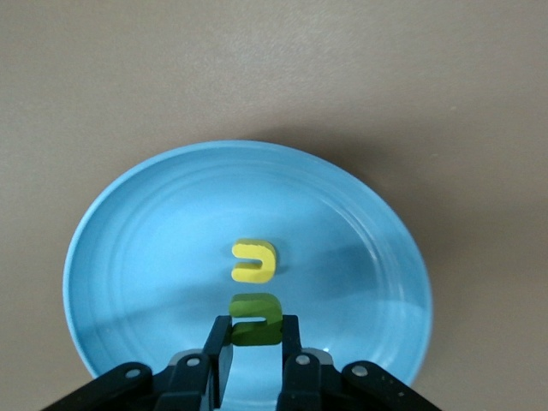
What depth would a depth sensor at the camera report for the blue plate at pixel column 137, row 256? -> About 18.9 cm.
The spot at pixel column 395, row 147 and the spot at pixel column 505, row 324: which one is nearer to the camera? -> The spot at pixel column 395, row 147.
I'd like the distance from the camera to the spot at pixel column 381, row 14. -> About 15.4 cm.
